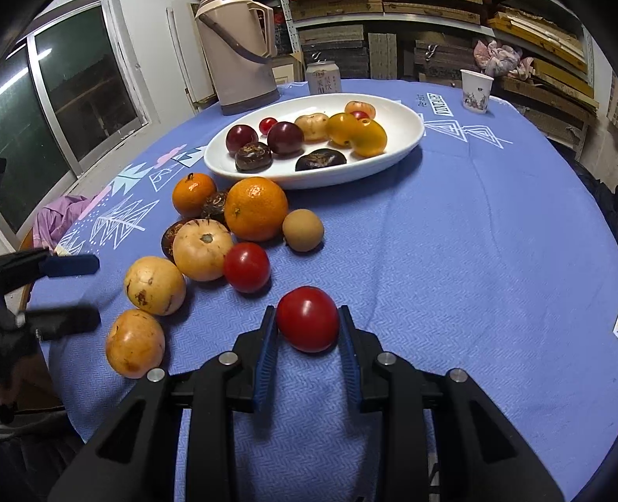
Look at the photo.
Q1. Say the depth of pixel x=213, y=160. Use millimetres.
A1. 241 millimetres

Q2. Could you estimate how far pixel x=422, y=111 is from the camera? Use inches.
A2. 13 inches

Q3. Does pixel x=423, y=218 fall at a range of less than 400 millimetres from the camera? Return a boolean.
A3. true

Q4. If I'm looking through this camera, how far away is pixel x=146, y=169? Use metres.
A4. 0.38 metres

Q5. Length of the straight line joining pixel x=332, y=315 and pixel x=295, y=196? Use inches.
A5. 5 inches

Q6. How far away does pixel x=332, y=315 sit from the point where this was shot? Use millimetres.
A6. 107 millimetres

